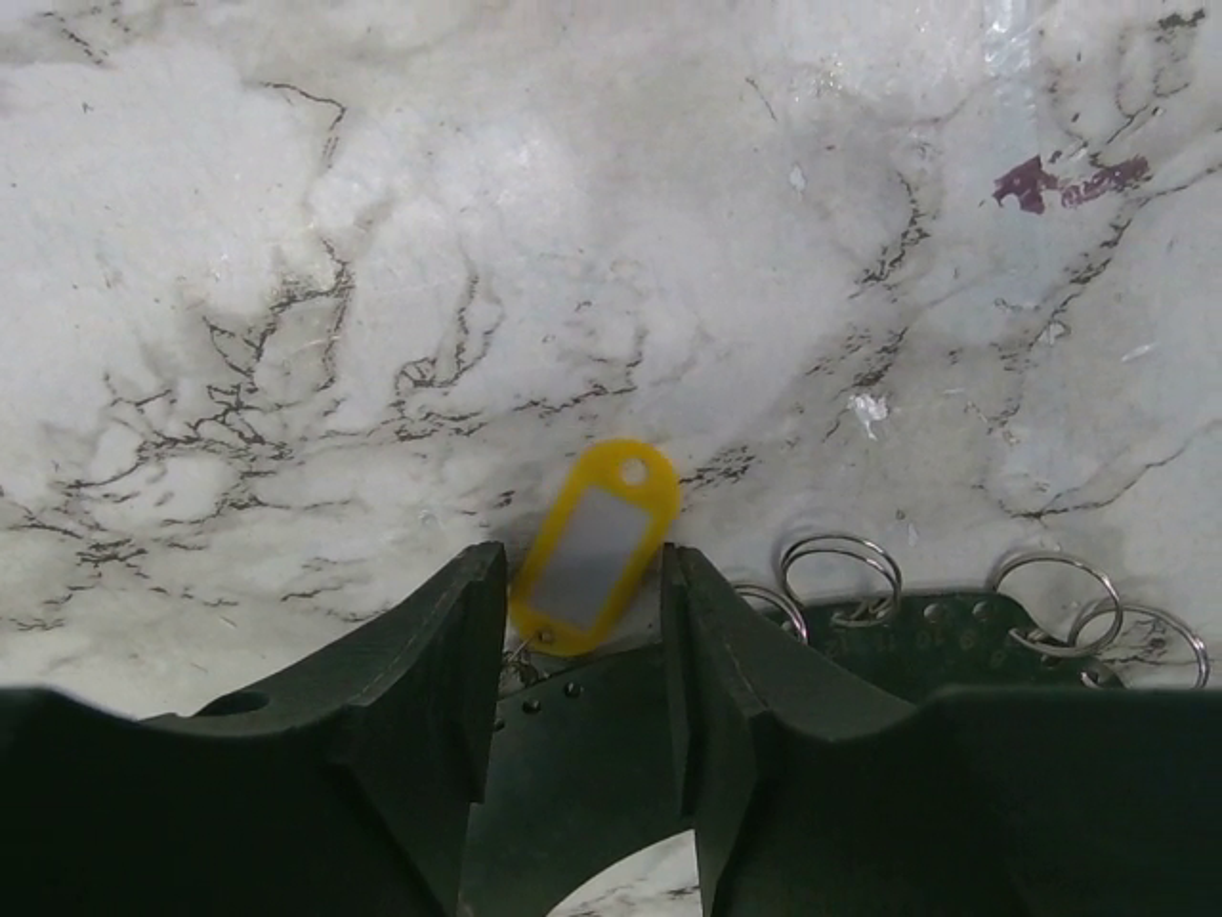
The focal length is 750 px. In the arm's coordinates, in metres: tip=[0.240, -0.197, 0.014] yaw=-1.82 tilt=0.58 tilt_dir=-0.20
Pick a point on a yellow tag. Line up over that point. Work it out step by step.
Yellow tag: at (596, 535)
Spot straight below the gripper: (584, 557)
Error right in the image ≈ 0.003 m
Error up in the image ≈ 0.005 m
Image right, in the arm's axes = (cos(yaw), sin(yaw)) = (cos(-1.82), sin(-1.82)) = (-0.247, -0.969)
Image up, in the arm's axes = (-sin(yaw), cos(yaw)) = (0.969, -0.247)
Move = error right × image right + error up × image up = 0.003 × (-0.247, -0.969) + 0.005 × (0.969, -0.247) = (0.004, -0.004) m
Target = tip + move = (0.240, -0.197) + (0.004, -0.004) = (0.244, -0.201) m
Length of the move = √(0.004² + (-0.004)²) = 0.006 m
Lined up already (within 0.02 m)? 0.006 < 0.02, so yes
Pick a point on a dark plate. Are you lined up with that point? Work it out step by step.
Dark plate: at (917, 627)
Spot straight below the gripper: (584, 557)
Error right in the image ≈ 0.068 m
Error up in the image ≈ -0.015 m
Image right, in the arm's axes = (cos(yaw), sin(yaw)) = (cos(-1.82), sin(-1.82)) = (-0.247, -0.969)
Image up, in the arm's axes = (-sin(yaw), cos(yaw)) = (0.969, -0.247)
Move = error right × image right + error up × image up = 0.068 × (-0.247, -0.969) + (-0.015) × (0.969, -0.247) = (-0.031, -0.062) m
Target = tip + move = (0.240, -0.197) + (-0.031, -0.062) = (0.209, -0.259) m
Length of the move = √((-0.031)² + (-0.062)²) = 0.069 m
Lined up (within 0.02 m)? 0.069 ≥ 0.02, so no
